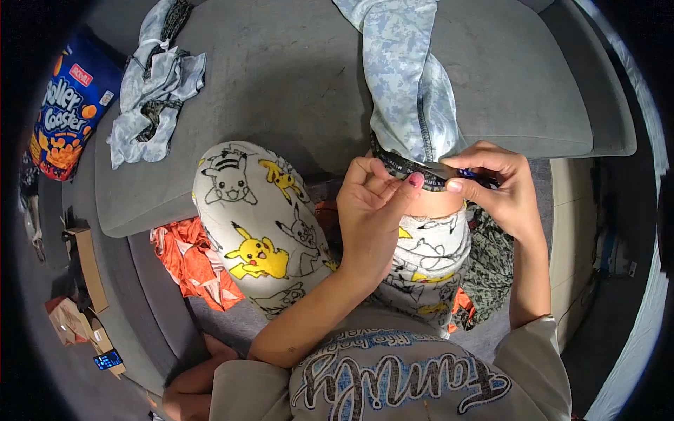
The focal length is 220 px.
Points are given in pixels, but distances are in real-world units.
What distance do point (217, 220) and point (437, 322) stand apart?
0.375 meters

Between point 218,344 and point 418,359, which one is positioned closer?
point 418,359

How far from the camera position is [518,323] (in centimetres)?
22.2

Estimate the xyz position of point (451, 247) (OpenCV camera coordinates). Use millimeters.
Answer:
(133, 29, 244)

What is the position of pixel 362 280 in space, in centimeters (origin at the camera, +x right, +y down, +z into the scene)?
(1.5, 4.8, 18.2)

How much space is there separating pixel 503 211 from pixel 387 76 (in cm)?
20.4

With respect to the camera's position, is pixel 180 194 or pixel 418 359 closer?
pixel 418 359

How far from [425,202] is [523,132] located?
0.272m

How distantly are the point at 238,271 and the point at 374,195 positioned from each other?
0.177 m

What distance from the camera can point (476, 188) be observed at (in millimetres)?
164

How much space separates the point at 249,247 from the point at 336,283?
0.337 feet

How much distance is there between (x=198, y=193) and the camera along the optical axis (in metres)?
0.186

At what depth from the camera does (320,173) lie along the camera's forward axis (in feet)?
1.008

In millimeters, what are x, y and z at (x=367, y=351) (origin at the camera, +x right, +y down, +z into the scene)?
(24, 141, 208)

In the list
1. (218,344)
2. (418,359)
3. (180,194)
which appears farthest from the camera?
(218,344)

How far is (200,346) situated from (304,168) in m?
0.972

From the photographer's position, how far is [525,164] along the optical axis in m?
0.137

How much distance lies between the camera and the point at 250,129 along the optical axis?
256 millimetres

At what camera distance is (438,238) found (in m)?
0.232

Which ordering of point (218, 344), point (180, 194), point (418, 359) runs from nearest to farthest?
point (418, 359) < point (180, 194) < point (218, 344)

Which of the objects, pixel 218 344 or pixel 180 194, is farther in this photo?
pixel 218 344

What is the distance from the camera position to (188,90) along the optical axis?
0.733 feet

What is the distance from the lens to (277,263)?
0.241 m
